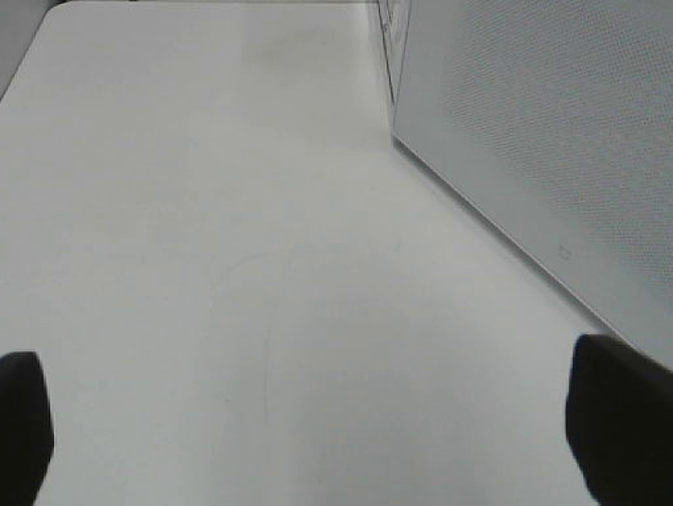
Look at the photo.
Comparing how far pixel (504, 50) and pixel (181, 160) are from the camera, the nearer is pixel (504, 50).
Comparing pixel (320, 90) with pixel (649, 225), the nearer to the camera is pixel (649, 225).
The distance from the camera to pixel (190, 305) is 0.437 m.
distance from pixel (147, 25) to pixel (181, 160) is roughly 0.213 m
A string stretched from pixel (190, 305) to pixel (504, 50) would measure 0.258 m.
Measured in 3D, the distance from pixel (649, 225) to pixel (129, 44) is 0.498 m.
